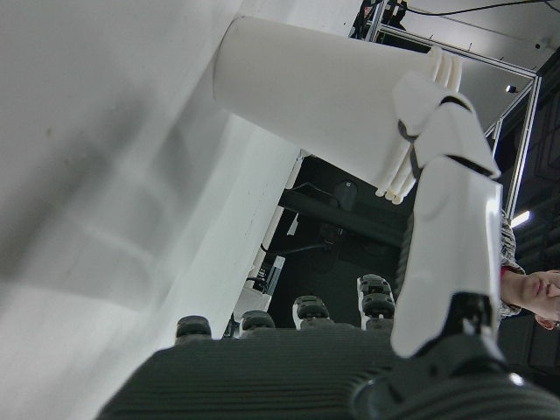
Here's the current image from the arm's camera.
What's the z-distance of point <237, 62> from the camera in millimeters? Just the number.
212

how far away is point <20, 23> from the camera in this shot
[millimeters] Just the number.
100

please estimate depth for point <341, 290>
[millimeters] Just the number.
761

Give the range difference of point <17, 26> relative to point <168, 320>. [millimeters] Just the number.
-194

